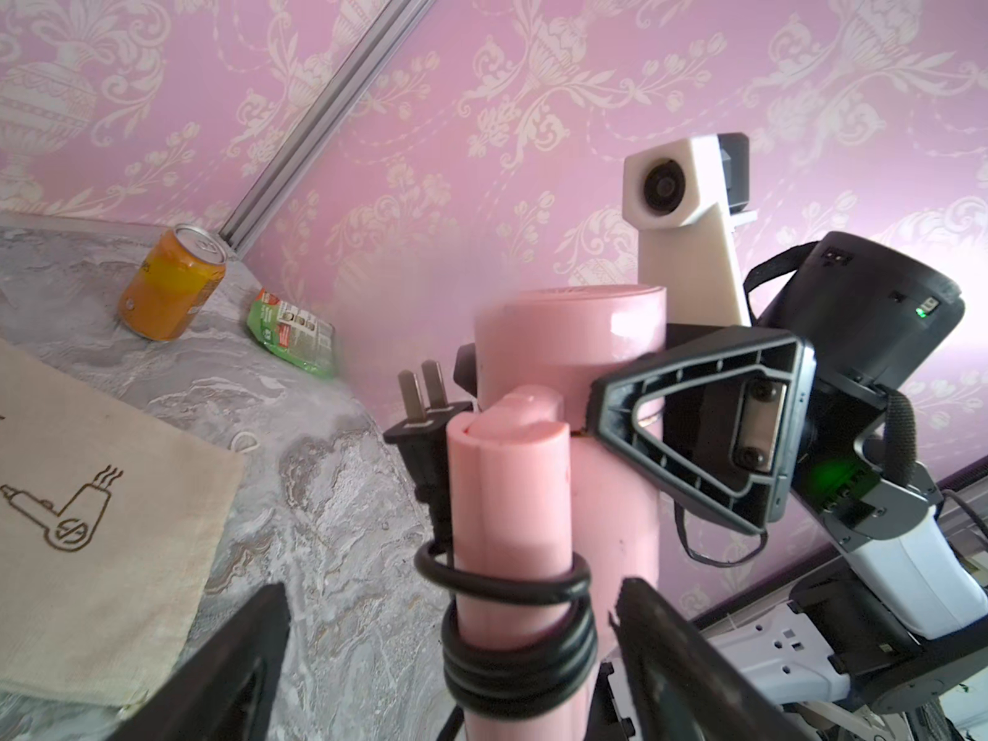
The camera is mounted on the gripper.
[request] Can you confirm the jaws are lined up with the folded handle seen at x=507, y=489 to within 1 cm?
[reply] no
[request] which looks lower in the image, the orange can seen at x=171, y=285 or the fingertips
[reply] the fingertips
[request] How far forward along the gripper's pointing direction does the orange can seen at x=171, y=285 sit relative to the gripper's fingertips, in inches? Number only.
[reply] 13.5
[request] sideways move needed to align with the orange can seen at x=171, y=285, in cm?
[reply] left 28.5
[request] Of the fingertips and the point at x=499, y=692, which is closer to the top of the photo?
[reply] the fingertips
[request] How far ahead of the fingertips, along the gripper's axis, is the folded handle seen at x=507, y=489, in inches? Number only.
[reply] 0.5
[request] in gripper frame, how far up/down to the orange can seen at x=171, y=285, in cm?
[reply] down 3.5
